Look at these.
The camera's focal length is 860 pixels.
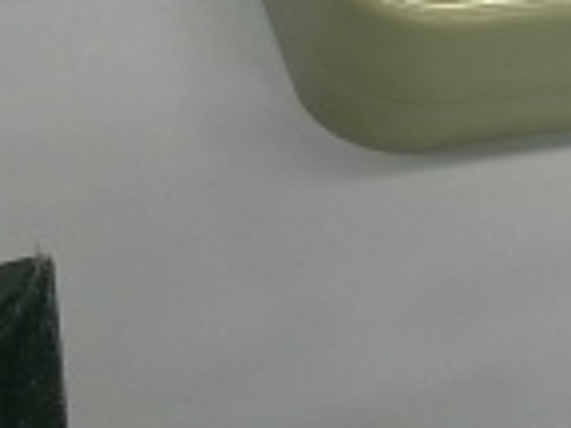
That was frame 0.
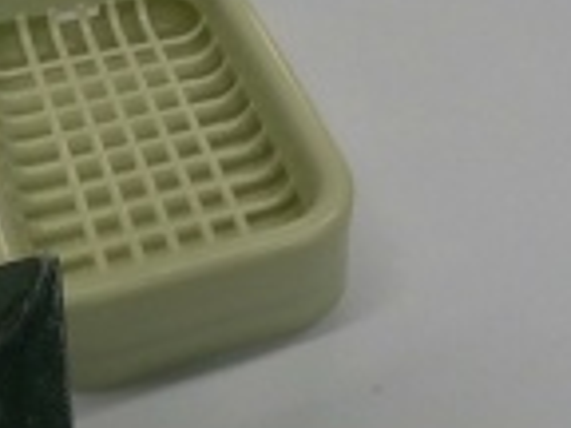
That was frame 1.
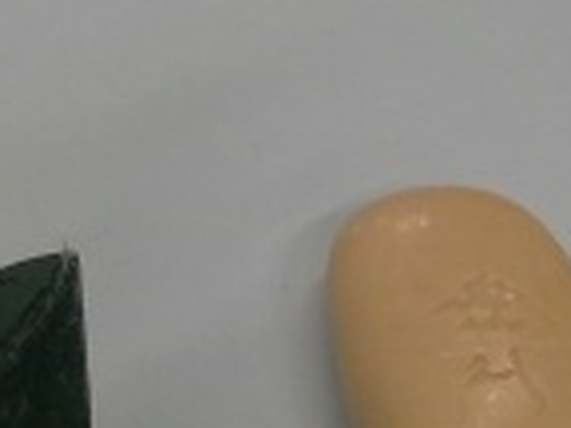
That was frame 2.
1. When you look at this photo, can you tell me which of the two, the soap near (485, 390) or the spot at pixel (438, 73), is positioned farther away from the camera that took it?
Probably the spot at pixel (438, 73).
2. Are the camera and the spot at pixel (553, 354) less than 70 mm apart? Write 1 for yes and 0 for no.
0
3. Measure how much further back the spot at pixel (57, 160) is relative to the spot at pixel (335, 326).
Something like 40 mm.
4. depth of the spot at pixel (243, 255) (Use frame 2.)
Roughly 206 mm from the viewpoint.
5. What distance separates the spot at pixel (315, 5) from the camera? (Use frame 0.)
The depth is 172 mm.
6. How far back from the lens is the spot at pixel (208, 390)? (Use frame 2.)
Maybe 184 mm.
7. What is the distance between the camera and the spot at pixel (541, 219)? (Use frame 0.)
171 mm, roughly.
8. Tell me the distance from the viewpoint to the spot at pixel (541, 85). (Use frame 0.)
I'd say 174 mm.
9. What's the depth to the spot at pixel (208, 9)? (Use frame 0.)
The spot at pixel (208, 9) sits about 200 mm away.
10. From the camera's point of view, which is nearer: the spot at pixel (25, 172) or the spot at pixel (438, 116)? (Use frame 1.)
The spot at pixel (25, 172) is closest.
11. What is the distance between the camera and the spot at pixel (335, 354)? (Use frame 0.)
Close to 149 mm.
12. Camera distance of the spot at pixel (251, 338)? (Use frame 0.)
Somewhere near 149 mm.
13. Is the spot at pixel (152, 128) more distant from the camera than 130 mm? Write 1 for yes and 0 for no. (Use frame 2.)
1
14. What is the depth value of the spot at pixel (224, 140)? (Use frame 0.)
It's about 176 mm away.
